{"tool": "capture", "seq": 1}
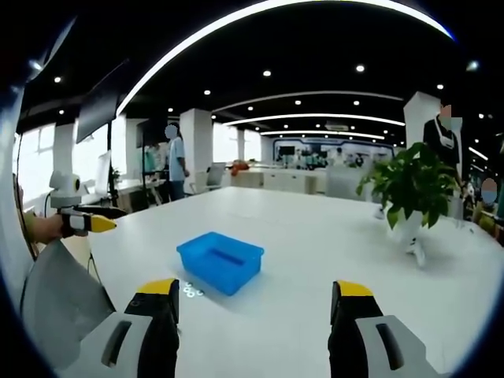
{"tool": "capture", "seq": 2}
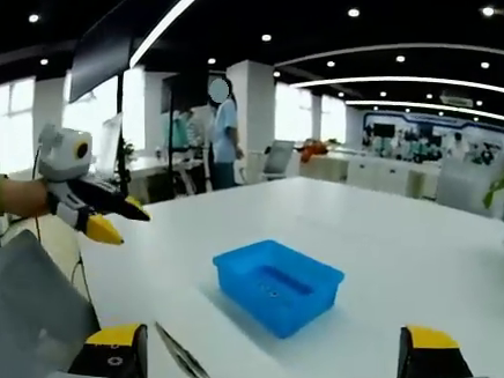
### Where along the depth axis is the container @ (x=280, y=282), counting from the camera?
Roughly 0.38 m.

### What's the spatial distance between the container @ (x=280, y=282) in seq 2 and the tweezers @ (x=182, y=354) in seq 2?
Somewhere around 0.20 m.

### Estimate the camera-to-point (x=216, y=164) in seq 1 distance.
Depth: 2.58 m.

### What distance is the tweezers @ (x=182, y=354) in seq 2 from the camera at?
The camera is 0.23 m from the tweezers @ (x=182, y=354) in seq 2.

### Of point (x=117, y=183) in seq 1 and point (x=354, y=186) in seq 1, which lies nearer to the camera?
The nearer one is point (x=354, y=186) in seq 1.

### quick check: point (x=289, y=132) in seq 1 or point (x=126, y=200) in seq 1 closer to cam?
Point (x=126, y=200) in seq 1, it seems.

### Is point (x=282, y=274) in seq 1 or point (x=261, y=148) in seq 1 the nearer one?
point (x=282, y=274) in seq 1

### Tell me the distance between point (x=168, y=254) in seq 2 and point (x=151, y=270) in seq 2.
Just about 0.06 m.

